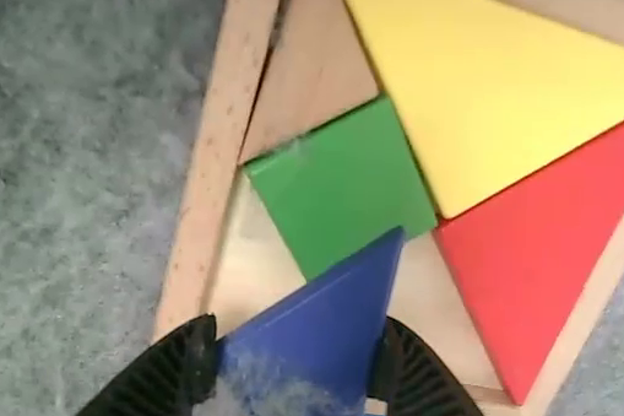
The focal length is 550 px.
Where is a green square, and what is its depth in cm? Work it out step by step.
Location: (340, 185)
Edge pixels: (277, 226), (413, 158)
Apparent size = √((413 - 277)² + (226 - 158)²) = 152 px
Real size ≈ 3.6 cm
Depth = focal length · real size / apparent size = 550 · 3.6 / 152 = 13.0 cm
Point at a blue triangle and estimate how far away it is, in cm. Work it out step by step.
Location: (296, 365)
Edge pixels: (223, 340), (368, 375)
Apparent size = √((368 - 223)² + (375 - 340)²) = 149 px
Real size ≈ 3.5 cm
Depth = focal length · real size / apparent size = 550 · 3.5 / 149 = 12.9 cm
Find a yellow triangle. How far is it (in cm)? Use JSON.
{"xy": [498, 88], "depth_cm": 12.7}
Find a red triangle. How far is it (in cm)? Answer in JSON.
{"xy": [522, 253], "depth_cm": 14.7}
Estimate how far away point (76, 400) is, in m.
0.152
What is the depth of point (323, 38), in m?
0.116
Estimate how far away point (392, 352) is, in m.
0.118
